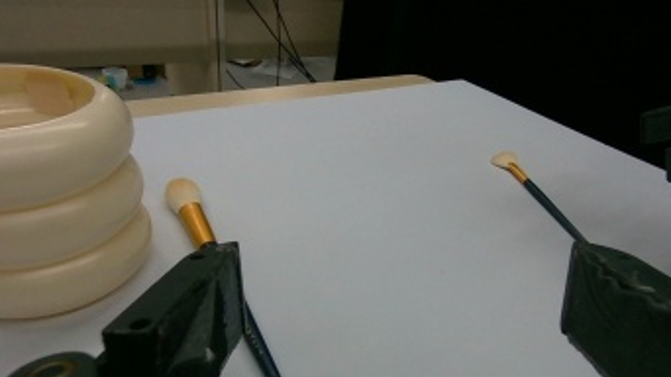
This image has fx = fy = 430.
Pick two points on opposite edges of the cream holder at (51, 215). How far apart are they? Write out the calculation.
Real size ~ 12.9 cm
Edges: (52, 69), (52, 313)
Size in pixels = 313 - 69 = 244 px
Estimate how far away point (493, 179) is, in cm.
42.3
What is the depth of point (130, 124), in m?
0.214
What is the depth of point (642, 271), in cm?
8.0
